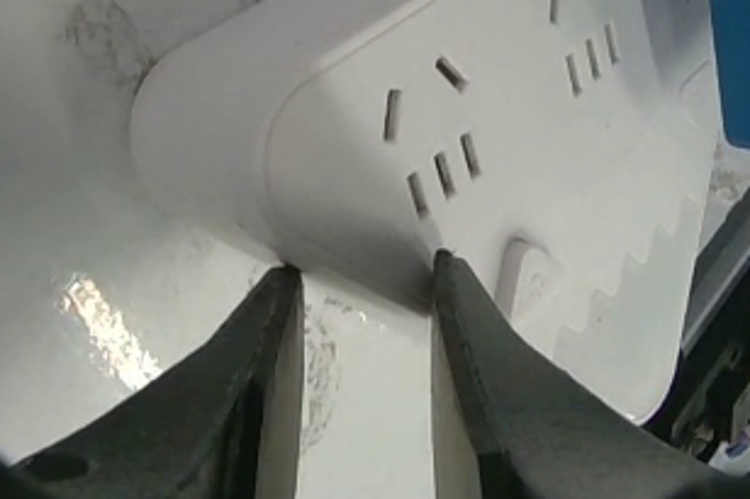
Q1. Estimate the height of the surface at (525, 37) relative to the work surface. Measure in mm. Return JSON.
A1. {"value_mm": 33}

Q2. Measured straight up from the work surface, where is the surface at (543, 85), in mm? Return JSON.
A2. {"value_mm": 35}

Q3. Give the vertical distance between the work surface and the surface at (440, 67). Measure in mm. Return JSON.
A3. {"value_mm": 31}

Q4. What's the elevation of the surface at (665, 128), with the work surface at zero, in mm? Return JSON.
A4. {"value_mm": 38}

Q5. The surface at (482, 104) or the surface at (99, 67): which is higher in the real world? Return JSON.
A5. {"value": "surface at (482, 104)"}

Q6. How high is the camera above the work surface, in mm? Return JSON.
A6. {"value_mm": 116}

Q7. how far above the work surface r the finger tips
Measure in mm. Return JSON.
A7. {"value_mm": 30}

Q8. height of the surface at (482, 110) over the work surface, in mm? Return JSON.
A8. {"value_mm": 34}

